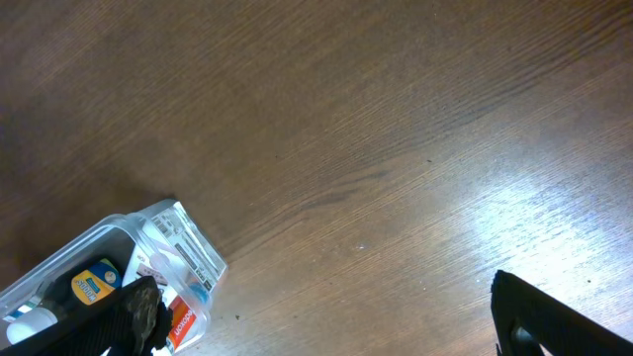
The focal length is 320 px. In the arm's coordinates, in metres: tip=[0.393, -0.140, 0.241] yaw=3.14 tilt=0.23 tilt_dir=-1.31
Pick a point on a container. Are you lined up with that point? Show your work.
Container: pixel (159, 228)
Going straight down, the gripper lands at: (329, 161)
Error right in the picture ≈ -0.158 m
Error up in the picture ≈ -0.056 m
Picture right, in the arm's axes = (cos(yaw), sin(yaw)) = (cos(3.14), sin(3.14)) = (-1.000, 0.002)
Picture up, in the arm's axes = (-sin(yaw), cos(yaw)) = (-0.002, -1.000)
Move = error right × picture right + error up × picture up = -0.158 × (-1.000, 0.002) + (-0.056) × (-0.002, -1.000) = (0.158, 0.056) m
Goal = tip + move = (0.393, -0.140) + (0.158, 0.056) = (0.551, -0.084) m
Length of the move = √(0.158² + 0.056²) = 0.168 m
Lined up (within 0.02 m)? 0.168 ≥ 0.02, so no
